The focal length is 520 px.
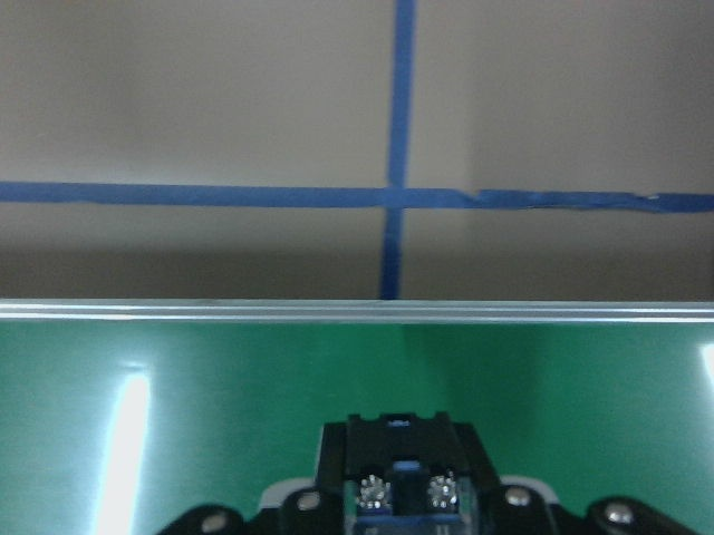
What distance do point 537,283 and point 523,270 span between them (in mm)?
11

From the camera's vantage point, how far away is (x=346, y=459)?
13.2 centimetres

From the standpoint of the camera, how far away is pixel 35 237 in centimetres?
27.1

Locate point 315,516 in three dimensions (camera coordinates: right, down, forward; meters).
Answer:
(-0.009, 0.052, 0.107)

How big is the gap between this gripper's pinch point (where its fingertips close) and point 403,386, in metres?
0.06

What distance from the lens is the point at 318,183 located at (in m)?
0.27

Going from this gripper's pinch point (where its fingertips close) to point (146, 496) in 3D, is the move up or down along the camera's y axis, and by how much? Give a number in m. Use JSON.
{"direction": "down", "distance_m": 0.039}

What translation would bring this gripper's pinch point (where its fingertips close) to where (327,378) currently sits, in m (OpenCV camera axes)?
(-0.025, -0.012, 0.054)

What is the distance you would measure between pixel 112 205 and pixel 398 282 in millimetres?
155

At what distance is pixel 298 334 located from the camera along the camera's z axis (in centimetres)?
21.0

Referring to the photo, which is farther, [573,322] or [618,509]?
[573,322]

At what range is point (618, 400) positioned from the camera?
21.6cm

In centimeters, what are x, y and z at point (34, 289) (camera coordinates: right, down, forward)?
(-17.4, 1.2, 27.6)

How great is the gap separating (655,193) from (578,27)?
0.10 meters

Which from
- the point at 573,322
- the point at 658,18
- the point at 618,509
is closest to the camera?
the point at 618,509

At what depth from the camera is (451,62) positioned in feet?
0.85

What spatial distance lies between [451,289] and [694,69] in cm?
16.6

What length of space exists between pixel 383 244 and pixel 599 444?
137 millimetres

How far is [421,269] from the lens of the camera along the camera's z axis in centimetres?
27.9

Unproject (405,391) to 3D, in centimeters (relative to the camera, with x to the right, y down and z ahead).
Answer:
(1.9, 5.2, 21.5)

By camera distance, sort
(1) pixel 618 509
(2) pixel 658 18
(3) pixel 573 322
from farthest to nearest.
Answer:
(2) pixel 658 18 → (3) pixel 573 322 → (1) pixel 618 509

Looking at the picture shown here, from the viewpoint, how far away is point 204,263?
0.904ft

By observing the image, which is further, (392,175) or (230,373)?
(392,175)

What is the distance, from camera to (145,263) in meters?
0.28

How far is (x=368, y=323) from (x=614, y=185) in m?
0.16

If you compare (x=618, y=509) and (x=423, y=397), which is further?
(x=423, y=397)

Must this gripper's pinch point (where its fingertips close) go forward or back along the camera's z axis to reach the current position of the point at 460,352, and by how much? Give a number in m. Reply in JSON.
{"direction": "forward", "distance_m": 0.052}
